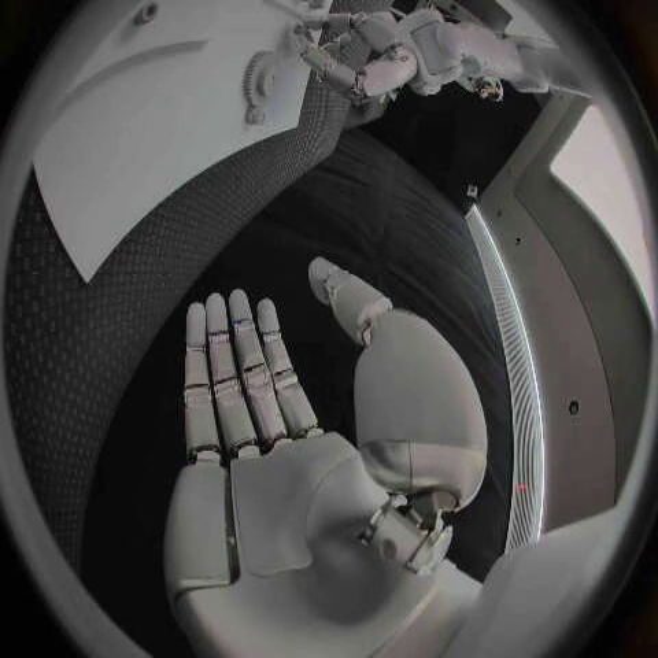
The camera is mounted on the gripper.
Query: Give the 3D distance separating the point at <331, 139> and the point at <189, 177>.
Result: 0.574 m.
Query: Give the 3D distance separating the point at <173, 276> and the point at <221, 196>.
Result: 0.110 m.
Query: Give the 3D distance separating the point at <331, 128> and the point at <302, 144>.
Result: 0.199 m.
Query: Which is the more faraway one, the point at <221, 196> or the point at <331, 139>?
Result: The point at <331, 139>.
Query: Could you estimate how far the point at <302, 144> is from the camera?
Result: 0.355 m.
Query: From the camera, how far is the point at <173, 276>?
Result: 0.187 m.
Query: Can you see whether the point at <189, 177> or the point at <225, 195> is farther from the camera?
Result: The point at <225, 195>.
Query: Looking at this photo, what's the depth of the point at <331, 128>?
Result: 0.452 m.
